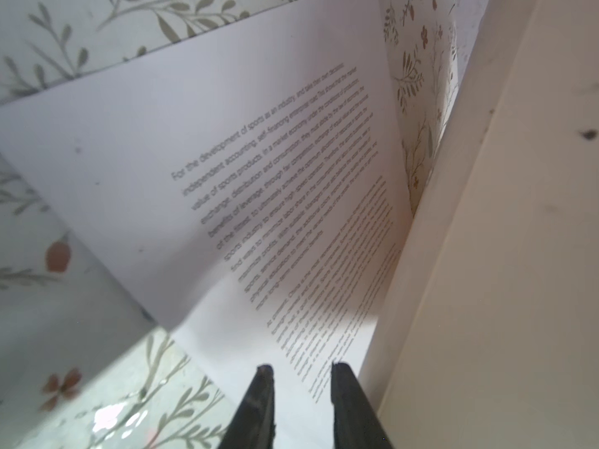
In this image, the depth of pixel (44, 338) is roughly 81 mm.
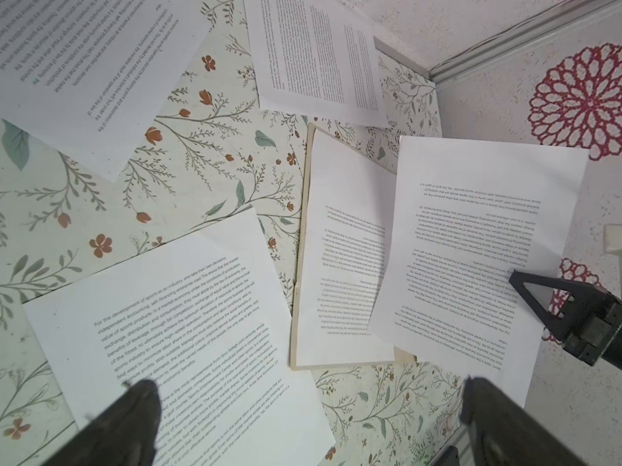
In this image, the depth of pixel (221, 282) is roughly 337 mm.
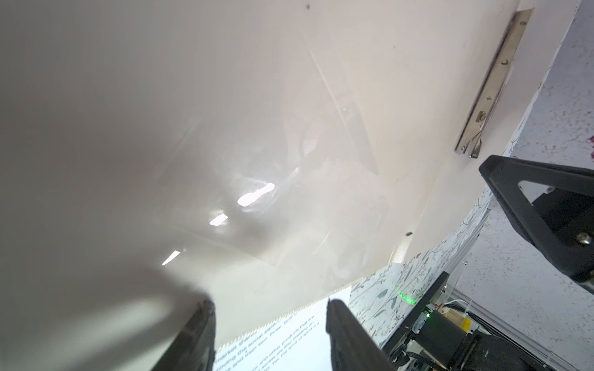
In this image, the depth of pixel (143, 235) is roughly 62 mm.
